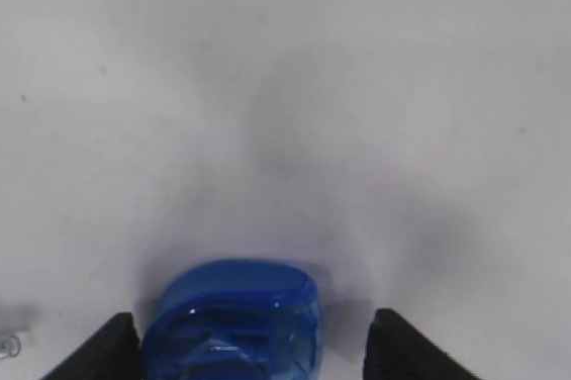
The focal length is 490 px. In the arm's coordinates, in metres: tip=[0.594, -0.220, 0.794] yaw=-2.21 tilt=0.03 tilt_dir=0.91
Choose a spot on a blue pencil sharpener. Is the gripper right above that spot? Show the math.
Blue pencil sharpener: pixel (233, 345)
Spot straight below the gripper: (249, 324)
Offset right in the image ≈ -0.004 m
Offset up in the image ≈ 0.003 m
Image right, in the arm's axes = (cos(yaw), sin(yaw)) = (cos(-2.21), sin(-2.21)) = (-0.597, -0.803)
Image up, in the arm's axes = (-sin(yaw), cos(yaw)) = (0.803, -0.597)
Move = offset right × image right + offset up × image up = -0.004 × (-0.597, -0.803) + 0.003 × (0.803, -0.597) = (0.005, 0.001) m
Target = tip + move = (0.594, -0.220) + (0.005, 0.001) = (0.599, -0.219) m
Length of the move = √(0.005² + 0.001²) = 0.005 m
Lined up (within 0.02 m)? 0.005 < 0.02, so yes
